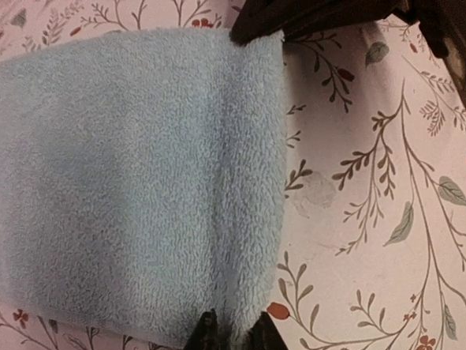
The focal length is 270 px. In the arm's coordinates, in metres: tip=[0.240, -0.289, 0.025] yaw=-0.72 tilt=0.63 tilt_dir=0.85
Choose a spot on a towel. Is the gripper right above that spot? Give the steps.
Towel: at (135, 166)
Going straight down, the gripper lands at: (235, 320)
Error right in the image ≈ -0.047 m
Error up in the image ≈ 0.065 m
Image right, in the arm's axes = (cos(yaw), sin(yaw)) = (cos(-0.72), sin(-0.72)) = (0.752, -0.659)
Image up, in the arm's axes = (-sin(yaw), cos(yaw)) = (0.659, 0.752)
Move = error right * image right + error up * image up = -0.047 * (0.752, -0.659) + 0.065 * (0.659, 0.752) = (0.007, 0.080) m
Goal = tip + move = (0.240, -0.289) + (0.007, 0.080) = (0.247, -0.209) m
Length of the move = sqrt(0.007^2 + 0.080^2) = 0.080 m
Lined up (within 0.02 m)? 0.080 >= 0.02, so no
